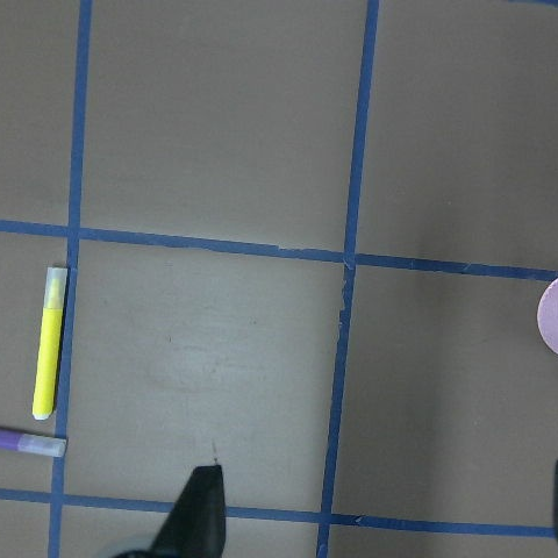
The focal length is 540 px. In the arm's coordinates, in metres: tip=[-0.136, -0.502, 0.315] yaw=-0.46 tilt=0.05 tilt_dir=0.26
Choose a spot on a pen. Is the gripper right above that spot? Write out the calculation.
Pen: at (44, 390)
Going straight down, the gripper lands at: (344, 320)
Offset right in the image ≈ -0.260 m
Offset up in the image ≈ -0.055 m
Image right, in the arm's axes = (cos(yaw), sin(yaw)) = (cos(-0.46), sin(-0.46)) = (0.896, -0.444)
Image up, in the arm's axes = (-sin(yaw), cos(yaw)) = (0.444, 0.896)
Move = offset right * image right + offset up * image up = -0.260 * (0.896, -0.444) + (-0.055) * (0.444, 0.896) = (-0.257, 0.066) m
Target = tip + move = (-0.136, -0.502) + (-0.257, 0.066) = (-0.393, -0.436) m
Length of the move = sqrt((-0.257)^2 + 0.066^2) = 0.265 m
Lined up (within 0.02 m)? 0.265 >= 0.02, so no
